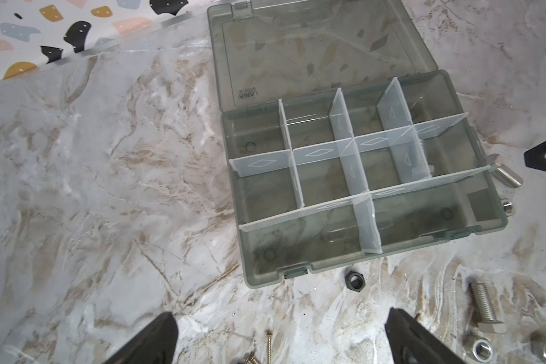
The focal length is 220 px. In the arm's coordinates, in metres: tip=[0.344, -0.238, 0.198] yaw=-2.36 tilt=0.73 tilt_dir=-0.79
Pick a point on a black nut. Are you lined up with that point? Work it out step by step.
Black nut: pixel (356, 282)
Going straight down, the gripper lands at: (280, 284)
Offset right in the picture ≈ 0.094 m
Offset up in the picture ≈ 0.002 m
Picture right, in the arm's axes = (cos(yaw), sin(yaw)) = (cos(-2.36), sin(-2.36)) = (-0.710, -0.704)
Picture up, in the arm's axes = (-sin(yaw), cos(yaw)) = (0.704, -0.710)
Move = offset right × picture right + offset up × picture up = 0.094 × (-0.710, -0.704) + 0.002 × (0.704, -0.710) = (-0.065, -0.068) m
New position = tip + move = (0.344, -0.238) + (-0.065, -0.068) = (0.279, -0.306) m
Distance to move = √((-0.065)² + (-0.068)²) = 0.094 m
Lined up (within 0.02 m)? 0.094 ≥ 0.02, so no
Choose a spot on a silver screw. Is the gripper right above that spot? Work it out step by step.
Silver screw: pixel (489, 325)
Going straight down, the gripper lands at: (280, 284)
Offset right in the picture ≈ 0.237 m
Offset up in the picture ≈ -0.039 m
Picture right, in the arm's axes = (cos(yaw), sin(yaw)) = (cos(-2.36), sin(-2.36)) = (-0.710, -0.704)
Picture up, in the arm's axes = (-sin(yaw), cos(yaw)) = (0.704, -0.710)
Move = offset right × picture right + offset up × picture up = 0.237 × (-0.710, -0.704) + (-0.039) × (0.704, -0.710) = (-0.196, -0.139) m
New position = tip + move = (0.344, -0.238) + (-0.196, -0.139) = (0.148, -0.377) m
Distance to move = √((-0.196)² + (-0.139)²) = 0.240 m
Lined up (within 0.02 m)? 0.240 ≥ 0.02, so no
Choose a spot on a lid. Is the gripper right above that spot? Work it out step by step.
Lid: pixel (301, 42)
Going straight down, the gripper lands at: (280, 284)
Offset right in the picture ≈ 0.032 m
Offset up in the picture ≈ 0.340 m
Picture right, in the arm's axes = (cos(yaw), sin(yaw)) = (cos(-2.36), sin(-2.36)) = (-0.710, -0.704)
Picture up, in the arm's axes = (-sin(yaw), cos(yaw)) = (0.704, -0.710)
Move = offset right × picture right + offset up × picture up = 0.032 × (-0.710, -0.704) + 0.340 × (0.704, -0.710) = (0.217, -0.264) m
New position = tip + move = (0.344, -0.238) + (0.217, -0.264) = (0.561, -0.502) m
Distance to move = √(0.217² + (-0.264)²) = 0.342 m
Lined up (within 0.02 m)? 0.342 ≥ 0.02, so no
